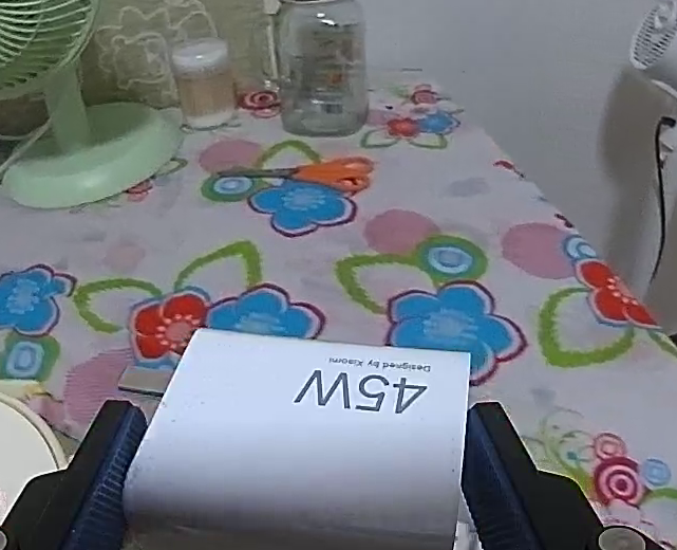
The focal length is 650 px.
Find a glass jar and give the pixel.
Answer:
(322, 55)

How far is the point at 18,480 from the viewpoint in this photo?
116 millimetres

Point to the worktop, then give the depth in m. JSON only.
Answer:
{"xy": [415, 267], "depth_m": 0.420}

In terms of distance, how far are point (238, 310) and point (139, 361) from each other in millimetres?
69

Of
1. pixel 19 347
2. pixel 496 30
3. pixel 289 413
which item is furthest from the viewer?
pixel 496 30

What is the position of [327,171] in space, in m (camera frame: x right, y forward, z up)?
(-0.008, 0.523, 0.083)

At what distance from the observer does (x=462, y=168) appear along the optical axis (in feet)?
1.689

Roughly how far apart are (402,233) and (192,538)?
36.3 centimetres

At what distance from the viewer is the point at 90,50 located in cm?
60.4

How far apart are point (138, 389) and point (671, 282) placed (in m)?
1.049

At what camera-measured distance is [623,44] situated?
749 millimetres

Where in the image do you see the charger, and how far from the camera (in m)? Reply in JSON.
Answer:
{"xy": [309, 457], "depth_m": 0.105}

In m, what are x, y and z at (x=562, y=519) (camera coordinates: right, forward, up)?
(0.032, 0.083, -0.034)

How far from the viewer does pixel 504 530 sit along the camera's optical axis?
9.1 cm

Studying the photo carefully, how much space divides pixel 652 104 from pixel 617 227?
0.205 meters

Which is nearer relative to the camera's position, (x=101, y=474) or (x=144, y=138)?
(x=101, y=474)

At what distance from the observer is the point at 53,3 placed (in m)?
0.381

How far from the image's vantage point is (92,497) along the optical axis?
8.7 centimetres

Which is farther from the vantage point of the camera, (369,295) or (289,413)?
(369,295)

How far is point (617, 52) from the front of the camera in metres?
0.755
